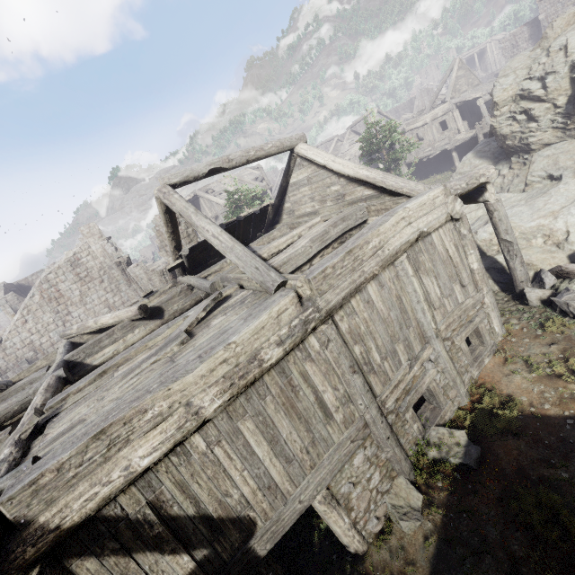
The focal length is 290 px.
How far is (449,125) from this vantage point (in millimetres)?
26484

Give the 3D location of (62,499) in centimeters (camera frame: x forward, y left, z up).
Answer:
(330, 259, -244)

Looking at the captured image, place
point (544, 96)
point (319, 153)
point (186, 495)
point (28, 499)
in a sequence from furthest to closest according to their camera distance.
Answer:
point (544, 96), point (319, 153), point (186, 495), point (28, 499)

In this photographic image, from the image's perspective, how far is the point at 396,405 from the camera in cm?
613

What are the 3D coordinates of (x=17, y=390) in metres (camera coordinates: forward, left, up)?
(7.89, 7.41, -2.82)

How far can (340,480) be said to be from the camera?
5.40 m

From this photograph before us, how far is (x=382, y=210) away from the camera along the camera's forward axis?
816cm

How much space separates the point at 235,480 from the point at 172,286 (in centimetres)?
939

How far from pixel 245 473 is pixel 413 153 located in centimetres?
3346

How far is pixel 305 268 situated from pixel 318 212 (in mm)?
3626

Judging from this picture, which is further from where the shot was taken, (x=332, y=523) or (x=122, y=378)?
(x=332, y=523)

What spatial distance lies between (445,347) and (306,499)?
178 inches

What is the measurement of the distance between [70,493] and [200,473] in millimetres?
1532

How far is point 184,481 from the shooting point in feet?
13.3

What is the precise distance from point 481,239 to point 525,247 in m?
1.34

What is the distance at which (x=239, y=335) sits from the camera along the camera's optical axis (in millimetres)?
4387

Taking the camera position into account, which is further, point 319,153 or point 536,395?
point 319,153

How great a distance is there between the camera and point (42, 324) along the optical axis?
22094mm

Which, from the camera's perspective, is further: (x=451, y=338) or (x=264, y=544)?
(x=451, y=338)

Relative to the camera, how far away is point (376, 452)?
5.85 meters

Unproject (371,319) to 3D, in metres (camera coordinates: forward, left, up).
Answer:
(5.75, -1.68, -0.64)

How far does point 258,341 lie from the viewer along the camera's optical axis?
4543mm

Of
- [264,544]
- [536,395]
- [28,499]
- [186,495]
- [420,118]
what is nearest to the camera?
[28,499]
